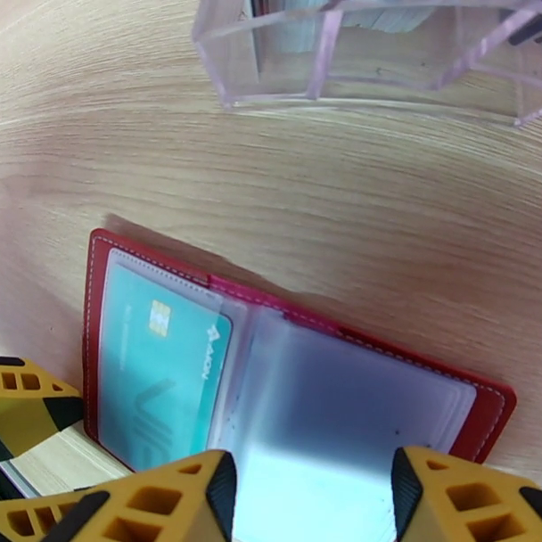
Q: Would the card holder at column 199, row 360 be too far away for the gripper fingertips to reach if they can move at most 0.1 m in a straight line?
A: no
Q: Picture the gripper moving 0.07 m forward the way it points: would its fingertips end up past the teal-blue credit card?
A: yes
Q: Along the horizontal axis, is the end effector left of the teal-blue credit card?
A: no
